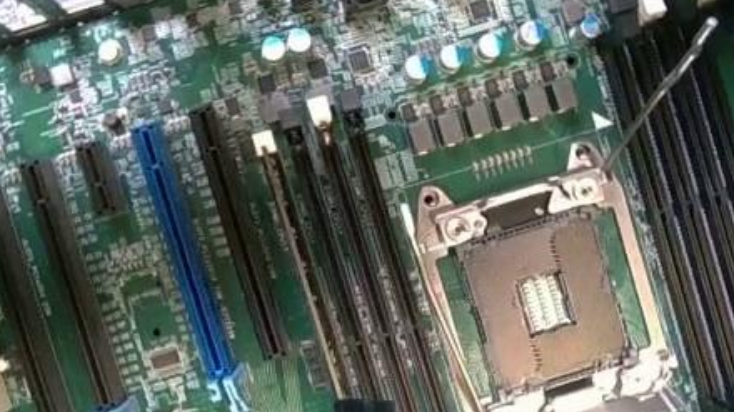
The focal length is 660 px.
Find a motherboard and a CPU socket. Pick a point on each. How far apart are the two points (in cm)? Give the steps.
Motherboard: pixel (199, 211), depth ≈ 23.4 cm
CPU socket: pixel (546, 302), depth ≈ 23.4 cm
Gap in the image plane ≈ 12.8 cm
Depth gap = 23.4 - 23.4 = 0.0 cm
Distance = sqrt(gap in the image plane^2 + depth gap^2) = sqrt(12.8^2 + 0.0^2) = 12.8 cm
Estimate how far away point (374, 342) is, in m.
0.233
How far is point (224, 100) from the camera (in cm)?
23.2
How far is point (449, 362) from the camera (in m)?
0.234
